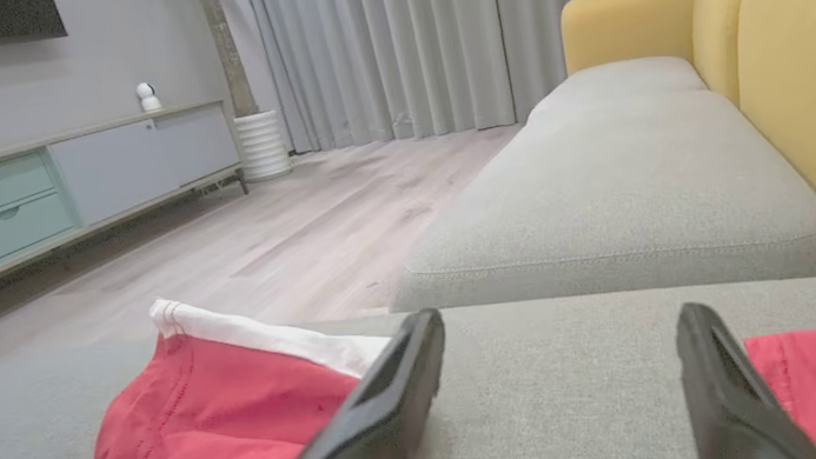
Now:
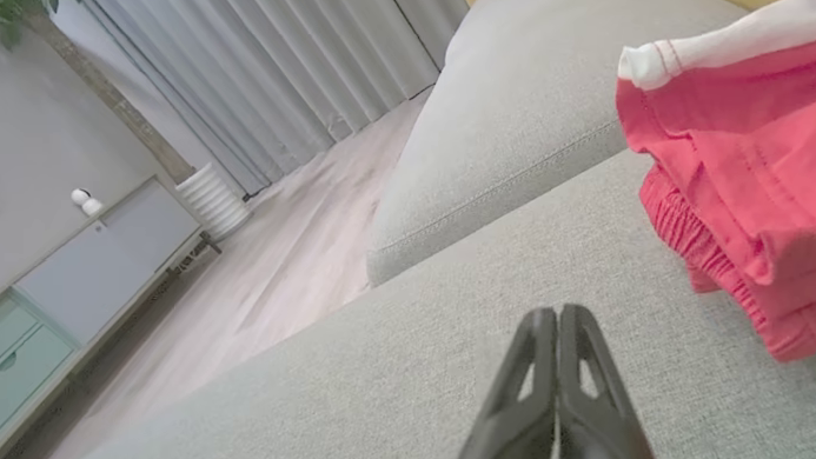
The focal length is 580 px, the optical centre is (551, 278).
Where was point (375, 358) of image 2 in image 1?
hidden
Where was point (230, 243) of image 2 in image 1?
[259, 188]
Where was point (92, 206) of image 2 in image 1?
[151, 104]
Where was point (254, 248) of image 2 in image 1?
[280, 204]
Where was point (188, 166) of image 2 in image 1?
[254, 105]
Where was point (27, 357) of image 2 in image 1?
[28, 216]
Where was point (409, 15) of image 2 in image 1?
[509, 58]
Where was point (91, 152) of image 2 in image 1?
[173, 56]
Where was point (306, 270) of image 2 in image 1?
[321, 245]
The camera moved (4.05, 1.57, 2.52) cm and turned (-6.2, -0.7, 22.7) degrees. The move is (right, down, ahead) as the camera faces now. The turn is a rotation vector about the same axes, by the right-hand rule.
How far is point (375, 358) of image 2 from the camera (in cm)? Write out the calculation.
In image 1: hidden, so can't triangulate
Depth ≈ 35.7 cm
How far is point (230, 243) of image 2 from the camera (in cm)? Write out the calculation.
In image 1: (259, 188)
Lens distortion: small
Corrected for the turn = (259, 188) rotated by (6.2, 0.7, -22.7) degrees = (240, 245)
Shift in x = 240 - 230 = 10 px
Pixels from centre = 240 - 551 = -311 px
Depth = (focal length * move right - pixels from centre * move ahead) / shift = (580 * 4.05 - (-311) * 2.52) / 10 = (2349 - (-783.72)) / 10 = 3132.72 / 10 = 313.3 cm
